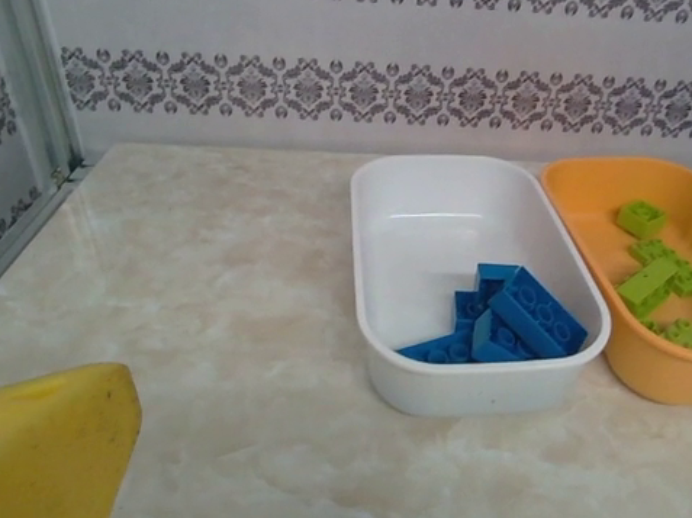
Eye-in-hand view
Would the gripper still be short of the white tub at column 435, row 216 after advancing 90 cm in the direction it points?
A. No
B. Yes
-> A
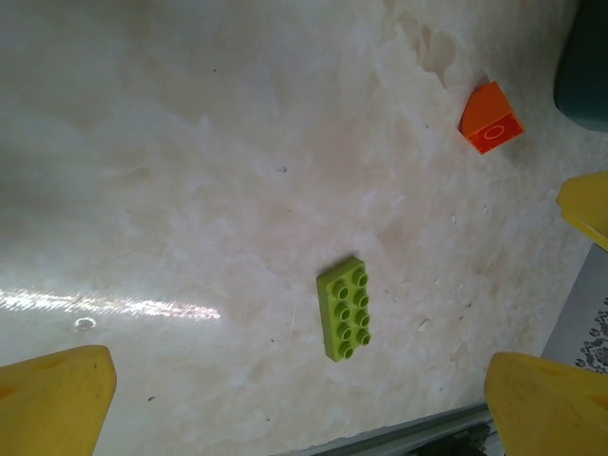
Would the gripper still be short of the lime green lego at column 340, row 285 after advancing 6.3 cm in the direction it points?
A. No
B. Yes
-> B
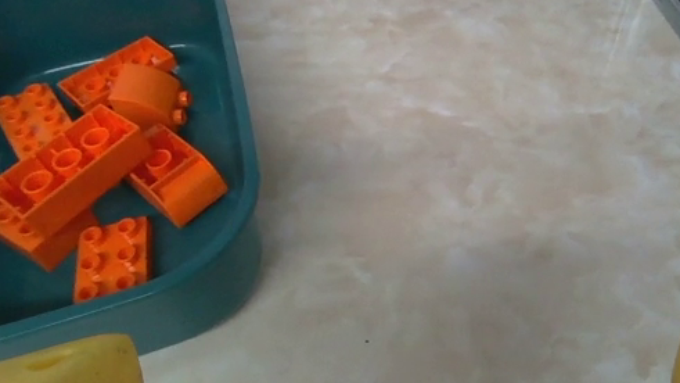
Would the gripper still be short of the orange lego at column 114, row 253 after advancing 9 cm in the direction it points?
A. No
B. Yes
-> B
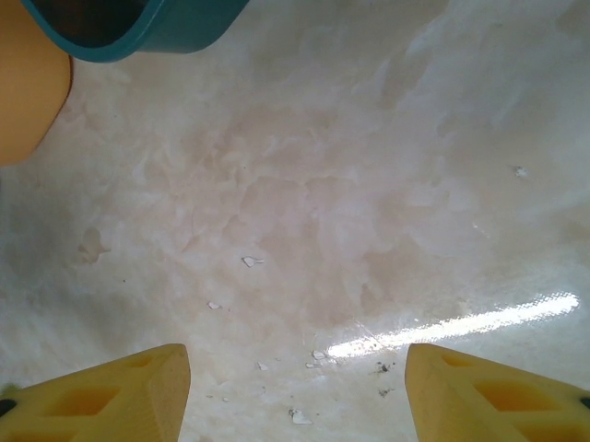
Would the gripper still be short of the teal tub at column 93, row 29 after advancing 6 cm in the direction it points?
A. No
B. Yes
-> B
